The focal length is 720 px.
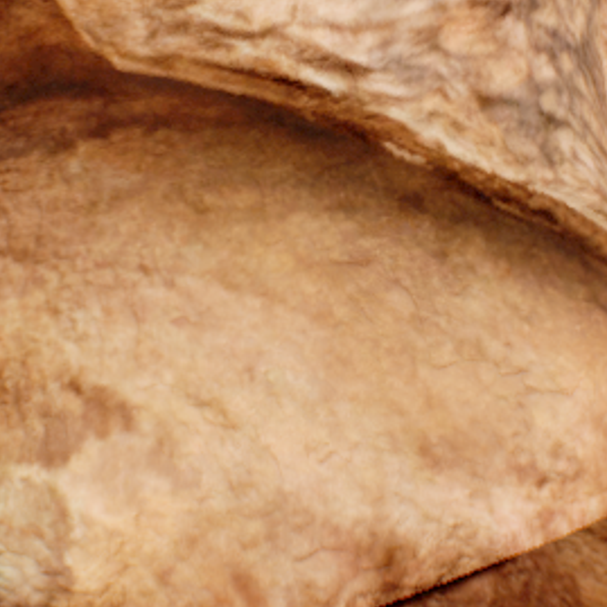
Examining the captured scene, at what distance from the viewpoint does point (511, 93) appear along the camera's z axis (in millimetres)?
3792

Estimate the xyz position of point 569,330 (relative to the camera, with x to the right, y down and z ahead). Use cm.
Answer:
(129, 11, 351)

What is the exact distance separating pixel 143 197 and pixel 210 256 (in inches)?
22.8

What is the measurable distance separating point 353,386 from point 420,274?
632mm

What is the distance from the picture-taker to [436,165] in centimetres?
382

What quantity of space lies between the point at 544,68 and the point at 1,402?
336 cm

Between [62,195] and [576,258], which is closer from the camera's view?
[576,258]

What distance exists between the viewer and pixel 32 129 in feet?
15.2

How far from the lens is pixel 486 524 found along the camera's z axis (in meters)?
3.55

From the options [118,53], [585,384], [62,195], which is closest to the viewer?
[585,384]

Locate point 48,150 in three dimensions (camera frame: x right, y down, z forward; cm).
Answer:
(-156, -97, 448)

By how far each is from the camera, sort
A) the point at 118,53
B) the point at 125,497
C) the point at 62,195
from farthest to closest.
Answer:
the point at 118,53, the point at 62,195, the point at 125,497

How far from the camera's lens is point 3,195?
14.5 ft

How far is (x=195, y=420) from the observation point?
12.2 ft

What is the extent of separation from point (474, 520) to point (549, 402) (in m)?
0.63

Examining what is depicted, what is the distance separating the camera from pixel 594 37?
13.5 feet

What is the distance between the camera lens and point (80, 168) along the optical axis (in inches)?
171

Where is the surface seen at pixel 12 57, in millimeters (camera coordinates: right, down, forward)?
(-2059, -1755, 5034)

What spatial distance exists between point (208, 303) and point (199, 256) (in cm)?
27

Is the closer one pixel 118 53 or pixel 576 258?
pixel 576 258

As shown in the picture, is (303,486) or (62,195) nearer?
(303,486)

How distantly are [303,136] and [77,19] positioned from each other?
2142 mm

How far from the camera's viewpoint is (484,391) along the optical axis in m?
3.50
